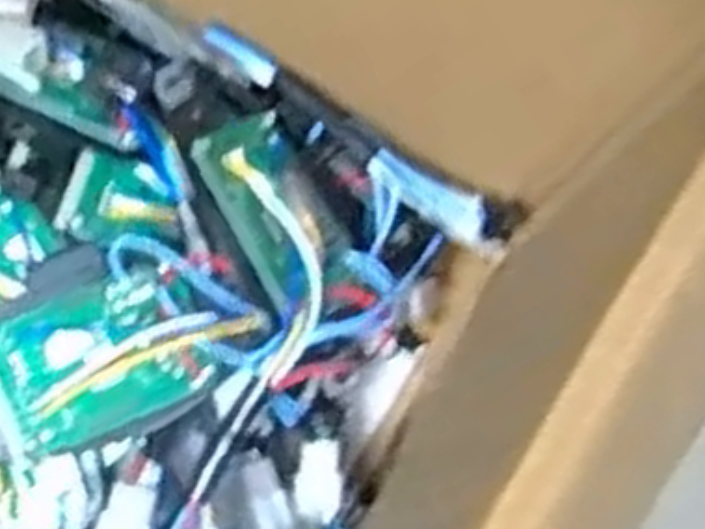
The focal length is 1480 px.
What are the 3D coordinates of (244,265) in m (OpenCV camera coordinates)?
(-0.038, 0.000, 0.526)

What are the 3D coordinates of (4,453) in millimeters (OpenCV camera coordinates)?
(-126, 69, 534)

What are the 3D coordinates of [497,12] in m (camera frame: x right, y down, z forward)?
(0.045, -0.079, 0.466)

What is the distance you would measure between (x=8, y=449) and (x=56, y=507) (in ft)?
0.120

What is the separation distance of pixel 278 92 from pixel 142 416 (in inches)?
5.18

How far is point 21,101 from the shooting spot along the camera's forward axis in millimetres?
535

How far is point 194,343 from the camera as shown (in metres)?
0.535

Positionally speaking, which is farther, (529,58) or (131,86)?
(131,86)

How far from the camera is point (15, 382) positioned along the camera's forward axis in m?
0.531

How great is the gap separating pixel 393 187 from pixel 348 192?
30mm

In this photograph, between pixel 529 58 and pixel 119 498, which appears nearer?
pixel 529 58

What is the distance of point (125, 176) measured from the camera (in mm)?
555

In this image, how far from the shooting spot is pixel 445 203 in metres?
0.563

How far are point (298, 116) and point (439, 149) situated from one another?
55mm

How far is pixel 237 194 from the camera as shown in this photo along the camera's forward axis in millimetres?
524

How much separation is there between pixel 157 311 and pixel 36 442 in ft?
0.212

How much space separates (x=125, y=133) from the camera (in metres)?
0.546

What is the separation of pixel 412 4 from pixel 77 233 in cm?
15.2

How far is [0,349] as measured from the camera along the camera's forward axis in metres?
0.532

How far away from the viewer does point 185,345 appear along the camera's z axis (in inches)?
21.08
